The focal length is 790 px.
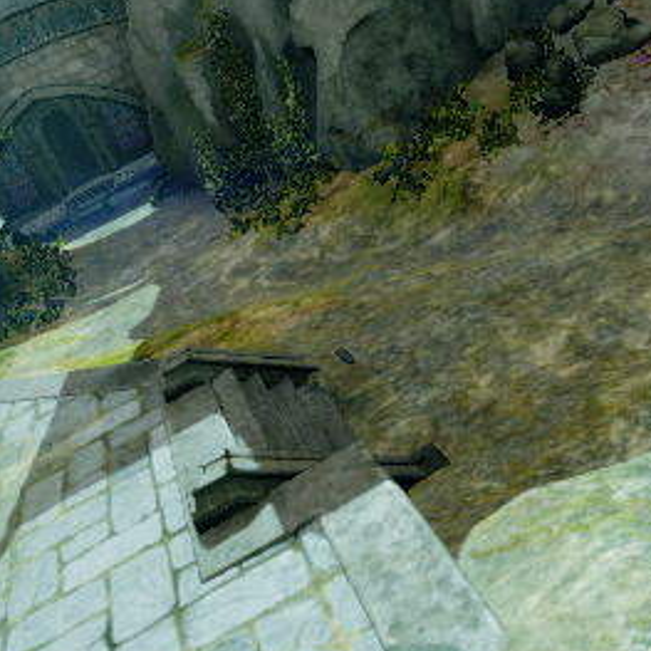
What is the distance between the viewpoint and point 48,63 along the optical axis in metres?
25.8

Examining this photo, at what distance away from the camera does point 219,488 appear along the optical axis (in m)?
7.26

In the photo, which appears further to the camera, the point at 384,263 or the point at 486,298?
the point at 384,263

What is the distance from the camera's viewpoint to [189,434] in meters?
8.98

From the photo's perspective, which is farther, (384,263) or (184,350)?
(384,263)

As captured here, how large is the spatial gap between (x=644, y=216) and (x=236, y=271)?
29.7 ft

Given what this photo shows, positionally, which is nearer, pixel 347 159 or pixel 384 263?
pixel 384 263

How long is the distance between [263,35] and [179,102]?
4.63 meters

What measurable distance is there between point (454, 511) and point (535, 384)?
7.12ft

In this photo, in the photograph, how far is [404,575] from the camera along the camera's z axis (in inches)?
228

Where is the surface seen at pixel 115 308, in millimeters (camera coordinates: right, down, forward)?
(-5263, -459, 19257)

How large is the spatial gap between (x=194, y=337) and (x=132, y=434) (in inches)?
181

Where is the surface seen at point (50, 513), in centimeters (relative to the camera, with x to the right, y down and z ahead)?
(-311, 209, 880)

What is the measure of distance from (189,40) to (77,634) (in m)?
21.0

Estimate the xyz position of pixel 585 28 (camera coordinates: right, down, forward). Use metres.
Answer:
(4.87, -5.67, 15.14)

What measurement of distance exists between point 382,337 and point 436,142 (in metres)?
7.34

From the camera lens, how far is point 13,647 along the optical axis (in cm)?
699

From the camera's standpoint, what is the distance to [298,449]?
8.27m

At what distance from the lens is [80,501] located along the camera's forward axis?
28.7ft

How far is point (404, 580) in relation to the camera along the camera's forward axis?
18.8ft

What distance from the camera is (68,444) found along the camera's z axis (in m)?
10.2

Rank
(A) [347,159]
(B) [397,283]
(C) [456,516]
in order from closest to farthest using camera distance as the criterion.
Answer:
(C) [456,516]
(B) [397,283]
(A) [347,159]

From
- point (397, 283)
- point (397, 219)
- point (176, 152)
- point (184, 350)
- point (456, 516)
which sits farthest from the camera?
point (176, 152)
